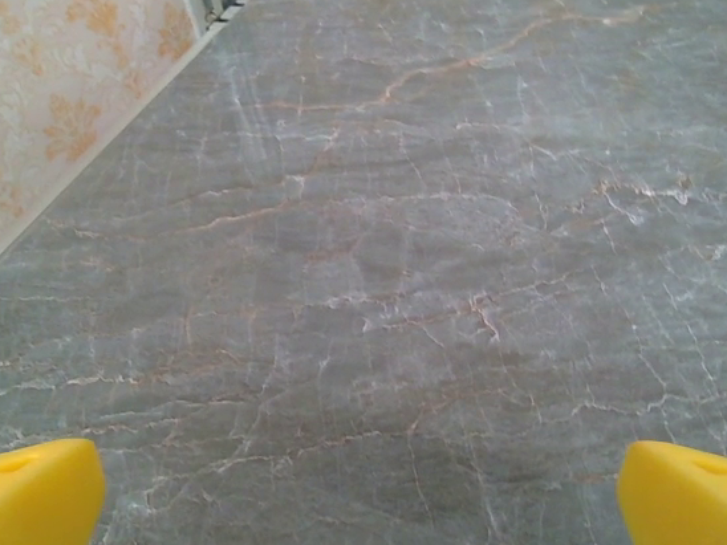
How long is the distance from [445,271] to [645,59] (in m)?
0.199

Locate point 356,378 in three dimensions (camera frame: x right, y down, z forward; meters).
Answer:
(-0.003, 0.038, 0.187)

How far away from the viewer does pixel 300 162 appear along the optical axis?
0.270 metres

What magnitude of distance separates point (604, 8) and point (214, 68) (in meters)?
0.262

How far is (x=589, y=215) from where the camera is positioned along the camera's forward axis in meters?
0.227

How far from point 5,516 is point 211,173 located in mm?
224

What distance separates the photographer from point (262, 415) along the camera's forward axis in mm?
180

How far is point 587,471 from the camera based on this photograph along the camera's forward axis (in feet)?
0.523

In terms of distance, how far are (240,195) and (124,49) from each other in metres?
0.229

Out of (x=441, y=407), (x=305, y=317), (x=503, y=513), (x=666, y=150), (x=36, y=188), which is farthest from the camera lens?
(x=36, y=188)

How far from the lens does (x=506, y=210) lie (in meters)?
0.234

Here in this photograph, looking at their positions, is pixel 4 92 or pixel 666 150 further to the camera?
pixel 4 92

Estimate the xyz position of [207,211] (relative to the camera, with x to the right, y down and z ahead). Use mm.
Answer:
(-76, -30, 251)

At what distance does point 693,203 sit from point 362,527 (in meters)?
0.191

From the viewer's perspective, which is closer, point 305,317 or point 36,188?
point 305,317

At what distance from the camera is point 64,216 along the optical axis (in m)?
0.259

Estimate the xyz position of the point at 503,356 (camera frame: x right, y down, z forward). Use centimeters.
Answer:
(5.0, 3.0, 18.7)

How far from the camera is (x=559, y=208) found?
0.759ft

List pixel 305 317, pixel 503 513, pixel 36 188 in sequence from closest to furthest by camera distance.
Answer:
pixel 503 513 < pixel 305 317 < pixel 36 188

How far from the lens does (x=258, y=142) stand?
28.4 cm

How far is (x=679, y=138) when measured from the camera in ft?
0.835

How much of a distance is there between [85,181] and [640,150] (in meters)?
0.284

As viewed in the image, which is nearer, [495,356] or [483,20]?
[495,356]
